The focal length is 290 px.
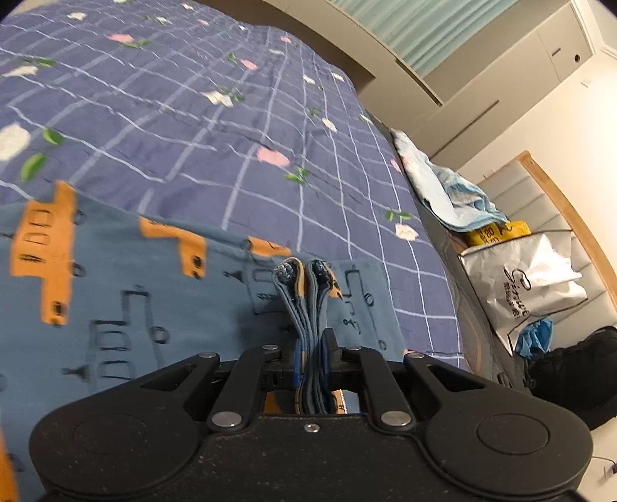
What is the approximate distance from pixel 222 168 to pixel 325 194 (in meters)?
0.142

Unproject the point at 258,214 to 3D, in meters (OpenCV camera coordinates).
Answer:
(-0.047, -0.044, 0.245)

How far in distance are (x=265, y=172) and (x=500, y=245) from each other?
71.8 cm

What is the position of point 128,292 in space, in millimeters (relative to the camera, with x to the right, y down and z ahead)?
(-107, 15, 144)

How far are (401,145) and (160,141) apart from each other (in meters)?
1.027

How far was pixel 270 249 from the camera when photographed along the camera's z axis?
0.748 ft

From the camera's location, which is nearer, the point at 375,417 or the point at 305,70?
the point at 375,417

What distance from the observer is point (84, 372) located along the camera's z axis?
0.342ft

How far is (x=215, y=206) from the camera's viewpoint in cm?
22.2

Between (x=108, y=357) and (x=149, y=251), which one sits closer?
(x=108, y=357)

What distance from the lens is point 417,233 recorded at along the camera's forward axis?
470 millimetres

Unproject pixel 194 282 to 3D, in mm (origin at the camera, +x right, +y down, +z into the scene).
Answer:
(-76, 10, 175)

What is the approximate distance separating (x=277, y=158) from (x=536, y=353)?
3.530 feet

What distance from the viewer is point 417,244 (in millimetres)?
445

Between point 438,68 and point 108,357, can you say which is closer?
point 108,357

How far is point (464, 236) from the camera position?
37.45 inches

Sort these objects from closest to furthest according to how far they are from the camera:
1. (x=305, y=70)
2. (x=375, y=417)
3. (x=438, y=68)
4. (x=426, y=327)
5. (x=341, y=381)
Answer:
(x=375, y=417), (x=341, y=381), (x=426, y=327), (x=305, y=70), (x=438, y=68)

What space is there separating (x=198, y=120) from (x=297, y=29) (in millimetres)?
1537

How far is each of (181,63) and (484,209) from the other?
3.640ft

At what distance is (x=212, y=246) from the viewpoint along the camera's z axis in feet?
0.630

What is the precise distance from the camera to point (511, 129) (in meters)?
1.669

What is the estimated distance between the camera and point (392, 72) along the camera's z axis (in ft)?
4.705

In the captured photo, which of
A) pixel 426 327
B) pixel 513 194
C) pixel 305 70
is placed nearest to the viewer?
pixel 426 327
